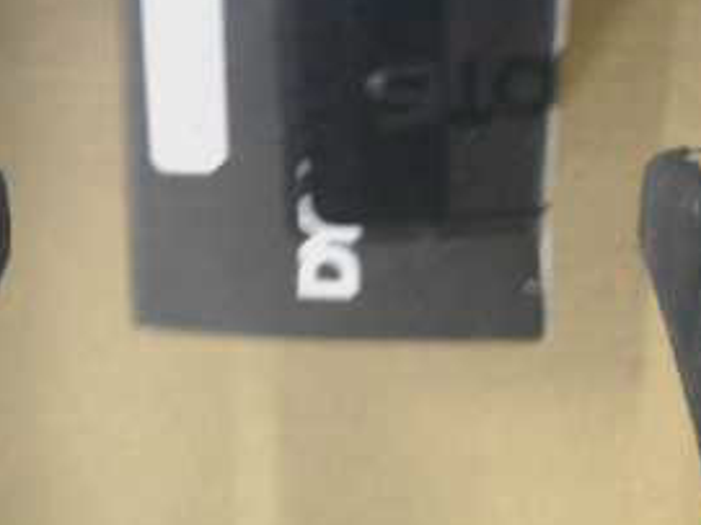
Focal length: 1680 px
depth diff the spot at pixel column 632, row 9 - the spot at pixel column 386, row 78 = 5.1 centimetres
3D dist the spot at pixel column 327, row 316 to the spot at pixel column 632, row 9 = 7.0 centimetres
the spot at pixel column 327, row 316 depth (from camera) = 19.0 centimetres
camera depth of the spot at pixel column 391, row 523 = 26.7 centimetres
